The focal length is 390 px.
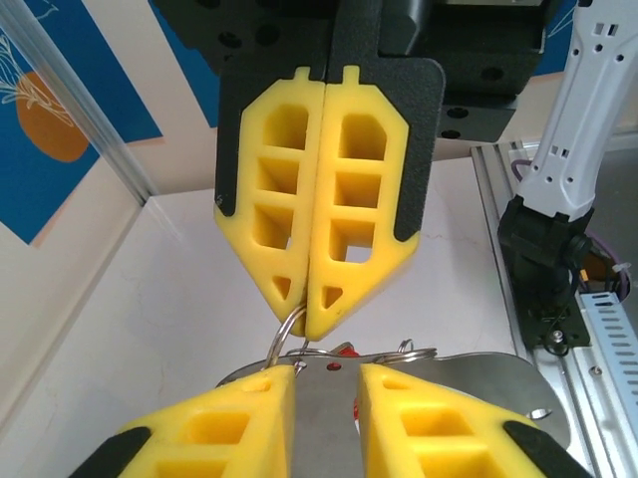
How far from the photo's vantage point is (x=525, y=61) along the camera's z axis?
0.343ft

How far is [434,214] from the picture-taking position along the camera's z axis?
0.65m

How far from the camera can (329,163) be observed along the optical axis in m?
0.09

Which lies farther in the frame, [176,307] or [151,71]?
[151,71]

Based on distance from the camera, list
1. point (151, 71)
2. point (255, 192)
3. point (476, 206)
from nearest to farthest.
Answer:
point (255, 192)
point (476, 206)
point (151, 71)

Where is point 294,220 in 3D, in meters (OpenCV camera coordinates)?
(-0.006, -0.004, 0.093)

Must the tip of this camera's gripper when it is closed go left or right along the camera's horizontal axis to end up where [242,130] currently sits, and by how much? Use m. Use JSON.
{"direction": "left", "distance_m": 0.020}

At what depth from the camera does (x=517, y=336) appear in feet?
1.57

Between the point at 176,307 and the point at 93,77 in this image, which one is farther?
the point at 93,77

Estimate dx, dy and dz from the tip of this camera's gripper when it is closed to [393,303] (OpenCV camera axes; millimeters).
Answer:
(103, 57, 461)

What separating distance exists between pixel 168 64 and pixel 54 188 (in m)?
0.31

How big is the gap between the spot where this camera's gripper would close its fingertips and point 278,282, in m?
0.03

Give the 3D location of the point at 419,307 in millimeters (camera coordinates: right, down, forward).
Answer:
(137, 95, 540)

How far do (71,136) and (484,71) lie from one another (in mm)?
854

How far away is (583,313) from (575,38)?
1.041ft

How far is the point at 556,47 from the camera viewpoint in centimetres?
59.3

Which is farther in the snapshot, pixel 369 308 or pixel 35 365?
pixel 35 365

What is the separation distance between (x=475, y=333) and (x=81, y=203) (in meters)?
0.75

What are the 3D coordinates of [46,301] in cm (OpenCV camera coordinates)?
(-48.2, 11.1, 68.5)

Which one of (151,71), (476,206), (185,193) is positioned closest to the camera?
(476,206)

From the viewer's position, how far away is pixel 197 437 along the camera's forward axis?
72mm

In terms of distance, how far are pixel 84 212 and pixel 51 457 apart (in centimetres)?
44.3

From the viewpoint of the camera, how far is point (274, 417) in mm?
70

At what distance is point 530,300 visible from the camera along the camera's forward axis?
0.49 metres

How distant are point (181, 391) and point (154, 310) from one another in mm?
175

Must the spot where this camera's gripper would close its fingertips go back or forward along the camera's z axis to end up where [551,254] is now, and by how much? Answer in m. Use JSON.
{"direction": "forward", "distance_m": 0.319}

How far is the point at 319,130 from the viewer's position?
3.52 inches
